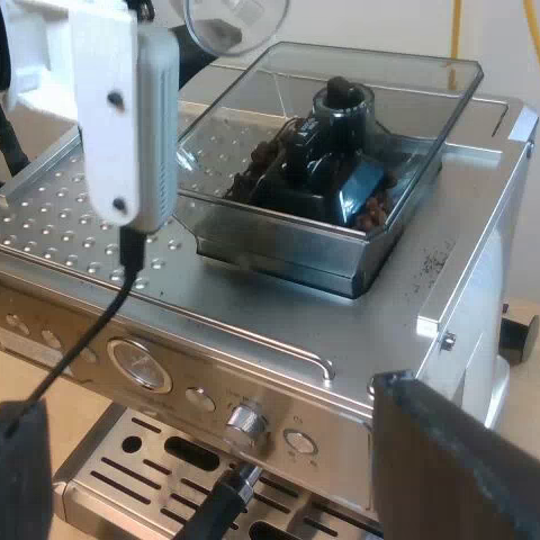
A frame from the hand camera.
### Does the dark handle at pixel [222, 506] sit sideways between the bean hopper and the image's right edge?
no

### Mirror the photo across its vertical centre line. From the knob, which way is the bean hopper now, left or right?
left

